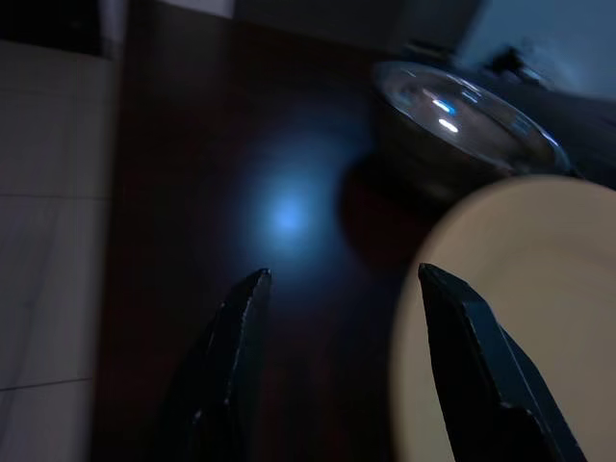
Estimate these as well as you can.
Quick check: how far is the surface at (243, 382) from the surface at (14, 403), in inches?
About 36.4 inches

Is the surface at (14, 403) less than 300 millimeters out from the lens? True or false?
False

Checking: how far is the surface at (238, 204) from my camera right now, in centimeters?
About 24.6 centimeters

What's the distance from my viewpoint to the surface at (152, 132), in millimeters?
About 282 millimeters

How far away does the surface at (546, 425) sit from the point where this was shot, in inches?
About 2.4 inches

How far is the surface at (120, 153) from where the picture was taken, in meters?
About 0.252 meters

